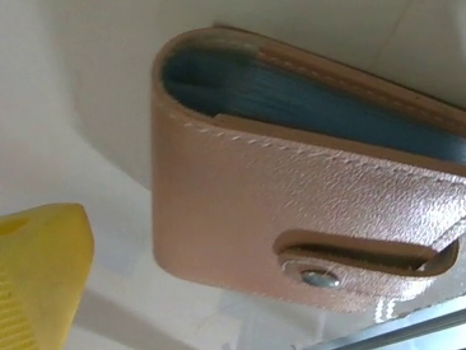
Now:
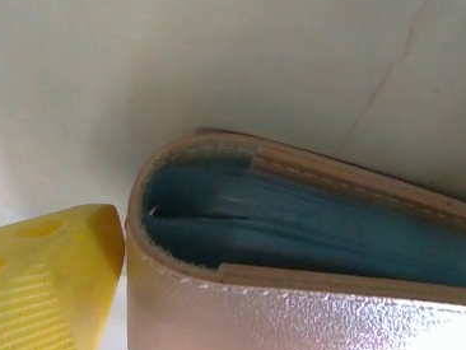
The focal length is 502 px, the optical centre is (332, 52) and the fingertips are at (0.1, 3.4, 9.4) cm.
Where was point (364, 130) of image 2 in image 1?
[386, 59]
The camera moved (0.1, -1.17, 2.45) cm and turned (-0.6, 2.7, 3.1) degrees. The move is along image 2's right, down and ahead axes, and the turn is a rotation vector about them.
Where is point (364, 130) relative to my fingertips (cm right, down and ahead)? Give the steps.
Same point in image 1: (386, 59)
Lens distortion: small
Corrected for the turn = (386, 59) rotated by (0.6, -2.7, -3.1) degrees = (362, 51)
Parallax in y = 51 - 130 = -79 px
Pixels from centre = 51 - 52 = -1 px
Depth = (focal length · move down - pixels from centre · move ahead) / parallax = (502 · (-1.17) - (-1) · 2.45) / (-79) = (-587.34 - (-2.45)) / (-79) = -584.89 / (-79) = 7.4 cm
Right of the camera = (x - centre x) · depth / focal length = (364 - 332) · 7.4 / 502 = 0.5 cm
Down from the camera = (y - centre y) · depth / focal length = (130 - 52) · 7.4 / 502 = 1.1 cm
From the fingertips = (right, down, depth) - fingertips = (0.5, 1.1, 7.4) - (0.1, 3.4, 9.4) = (0.4, -2.3, -2.0) cm
Would the fingertips close on that exact spot? no
